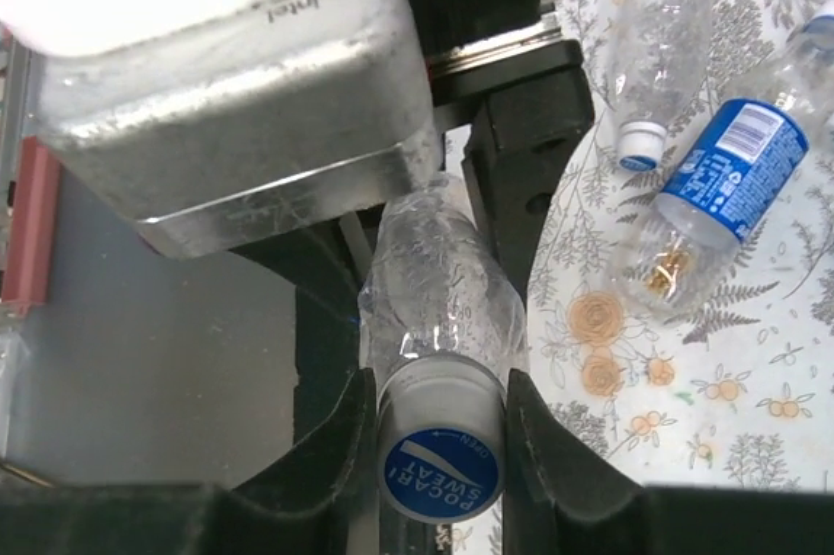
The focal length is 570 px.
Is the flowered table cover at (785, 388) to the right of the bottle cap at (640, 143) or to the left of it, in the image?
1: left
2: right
2: right
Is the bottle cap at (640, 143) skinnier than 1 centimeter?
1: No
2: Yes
1: No
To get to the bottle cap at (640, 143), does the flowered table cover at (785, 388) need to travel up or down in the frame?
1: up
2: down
1: up
